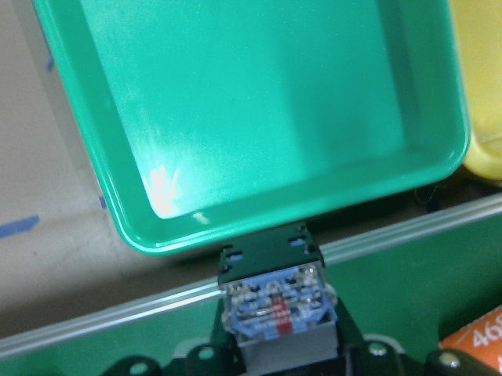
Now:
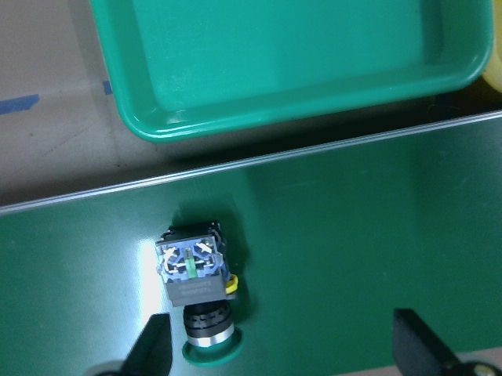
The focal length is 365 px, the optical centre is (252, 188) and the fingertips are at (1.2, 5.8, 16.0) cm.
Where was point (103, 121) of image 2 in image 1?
[103, 234]
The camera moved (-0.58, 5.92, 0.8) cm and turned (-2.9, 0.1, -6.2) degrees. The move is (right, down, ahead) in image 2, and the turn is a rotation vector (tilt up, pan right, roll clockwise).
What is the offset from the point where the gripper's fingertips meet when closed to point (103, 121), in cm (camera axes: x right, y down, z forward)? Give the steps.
Match in image 1: (103, 234)
Lens distortion: small
Without the rotation = (103, 234) rotated by (2.9, -0.1, 6.2) degrees = (100, 199)
Parallax in y = 199 - 121 = 78 px
Pixels from centre = 199 - 188 = 11 px
Depth = (focal length * move down - pixels from centre * move ahead) / parallax = (365 * 5.92 - 11 * 0.8) / 78 = (2160.8 - 8.8) / 78 = 2152 / 78 = 27.6 cm
Right of the camera = (x - centre x) * depth / focal length = (103 - 252) * 27.6 / 365 = -11.3 cm
Down from the camera = (y - centre y) * depth / focal length = (121 - 188) * 27.6 / 365 = -5.1 cm
From the fingertips = (right, down, depth) - fingertips = (-11.3, -5.1, 27.6) - (1.2, 5.8, 16.0) = (-12.5, -10.9, 11.6) cm
Is that point where the fingertips would close? no
